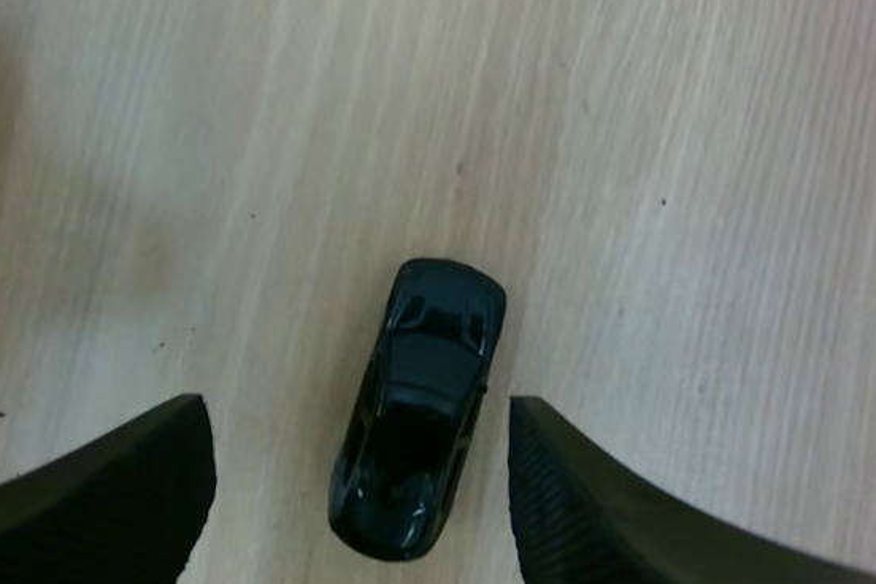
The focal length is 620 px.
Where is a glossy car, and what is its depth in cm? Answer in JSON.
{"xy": [418, 407], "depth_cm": 13.2}
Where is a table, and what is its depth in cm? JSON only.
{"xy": [711, 103], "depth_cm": 15.6}
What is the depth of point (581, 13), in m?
0.157
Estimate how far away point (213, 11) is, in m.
0.156
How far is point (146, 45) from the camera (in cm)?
15.6
